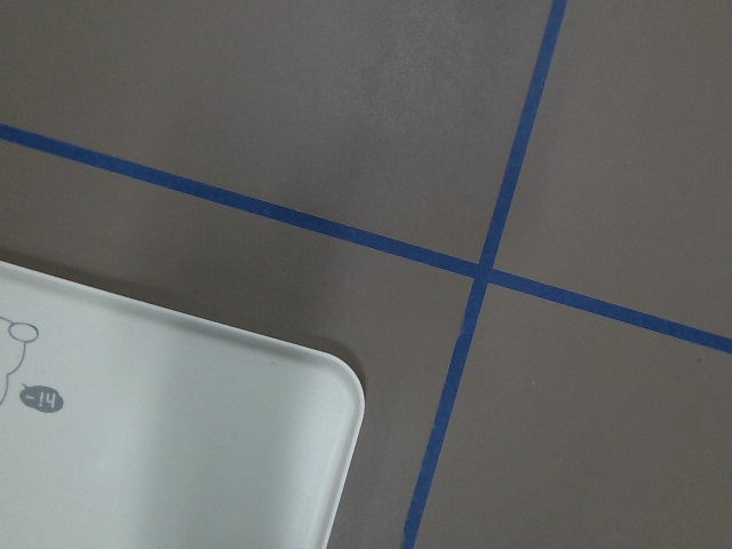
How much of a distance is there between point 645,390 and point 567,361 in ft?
0.193

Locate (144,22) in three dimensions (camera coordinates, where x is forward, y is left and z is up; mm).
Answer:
(357, 150, 170)

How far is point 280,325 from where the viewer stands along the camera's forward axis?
355mm

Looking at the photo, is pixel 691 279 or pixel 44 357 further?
pixel 691 279

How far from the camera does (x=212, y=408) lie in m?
0.349

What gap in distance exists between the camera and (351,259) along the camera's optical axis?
1.177 ft

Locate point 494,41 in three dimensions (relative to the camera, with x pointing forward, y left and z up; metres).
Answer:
(0.369, -0.090, 0.161)

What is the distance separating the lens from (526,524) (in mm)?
359

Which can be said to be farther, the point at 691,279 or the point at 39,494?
the point at 691,279

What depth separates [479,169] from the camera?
1.197ft

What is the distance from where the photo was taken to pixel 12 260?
0.347 m

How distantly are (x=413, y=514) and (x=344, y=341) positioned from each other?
125 millimetres

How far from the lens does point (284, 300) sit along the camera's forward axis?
356 mm

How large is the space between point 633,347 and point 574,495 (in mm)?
110

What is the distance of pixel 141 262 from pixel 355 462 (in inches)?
7.71

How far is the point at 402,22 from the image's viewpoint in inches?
14.40

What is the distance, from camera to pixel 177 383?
1.142 ft

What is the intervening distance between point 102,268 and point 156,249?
1.46 inches

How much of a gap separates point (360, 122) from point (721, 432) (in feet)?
1.087

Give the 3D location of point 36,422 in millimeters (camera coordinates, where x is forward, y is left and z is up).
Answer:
(343, 215, -98)
